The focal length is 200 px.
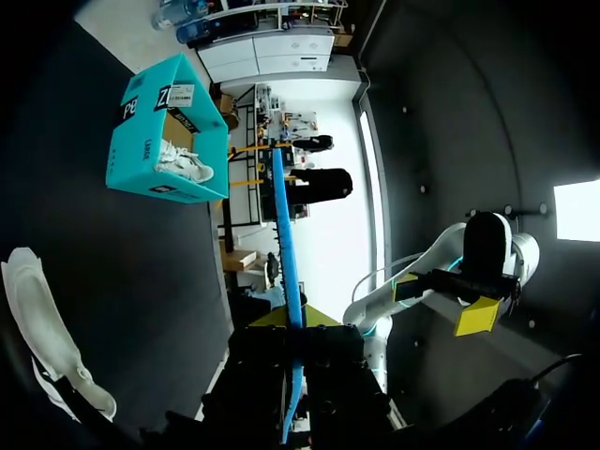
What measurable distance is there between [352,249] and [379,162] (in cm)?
151.3

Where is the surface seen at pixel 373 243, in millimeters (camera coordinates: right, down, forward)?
(1295, 233, 3239)

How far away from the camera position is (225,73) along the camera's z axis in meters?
2.23

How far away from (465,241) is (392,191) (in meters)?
3.12

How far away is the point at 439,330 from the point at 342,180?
278.2cm

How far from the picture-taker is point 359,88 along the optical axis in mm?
2841

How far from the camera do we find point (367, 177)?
10.447ft

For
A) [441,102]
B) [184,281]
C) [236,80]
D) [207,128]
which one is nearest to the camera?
[184,281]

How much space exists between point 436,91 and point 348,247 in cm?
293.2

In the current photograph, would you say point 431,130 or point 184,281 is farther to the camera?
point 431,130

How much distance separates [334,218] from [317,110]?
2081 millimetres

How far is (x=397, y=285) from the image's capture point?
0.624 ft

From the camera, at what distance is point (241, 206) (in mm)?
3201

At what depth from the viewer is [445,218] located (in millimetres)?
2268

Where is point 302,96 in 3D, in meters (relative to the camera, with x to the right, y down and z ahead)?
(0.074, -2.471, 3.062)

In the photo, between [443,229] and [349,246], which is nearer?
[443,229]

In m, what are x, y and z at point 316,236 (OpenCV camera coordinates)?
(0.292, 0.112, 3.195)

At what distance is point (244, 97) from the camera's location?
291.6 centimetres

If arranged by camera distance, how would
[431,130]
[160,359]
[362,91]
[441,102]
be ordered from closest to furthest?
1. [160,359]
2. [441,102]
3. [431,130]
4. [362,91]

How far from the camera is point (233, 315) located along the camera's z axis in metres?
1.92

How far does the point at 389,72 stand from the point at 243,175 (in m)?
3.33

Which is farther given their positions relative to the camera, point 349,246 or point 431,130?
point 349,246

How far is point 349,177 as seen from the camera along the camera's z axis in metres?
2.14
